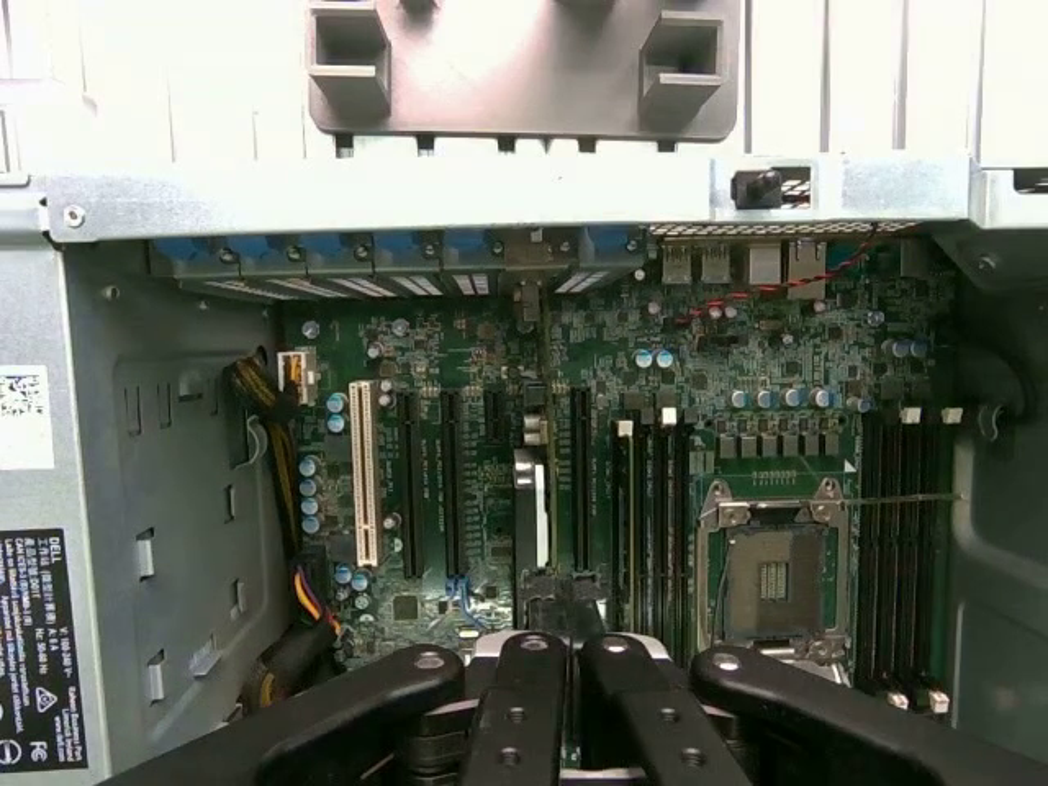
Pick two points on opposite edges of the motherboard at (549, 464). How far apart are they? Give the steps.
Actual size ≈ 31.6 cm
Edge pixels: (298, 464), (947, 464)
Size in the image = 947 - 298 = 649 px
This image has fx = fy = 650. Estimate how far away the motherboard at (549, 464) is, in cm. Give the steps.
Depth = focal length * actual size / size in the image = 650 * 31.6 / 649 = 31.6 cm
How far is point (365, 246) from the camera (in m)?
0.19
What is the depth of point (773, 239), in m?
0.28
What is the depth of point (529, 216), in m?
0.15
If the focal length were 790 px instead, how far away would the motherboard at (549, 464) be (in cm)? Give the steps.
Depth = focal length * actual size / size in the image = 790 * 31.6 / 649 = 38.5 cm
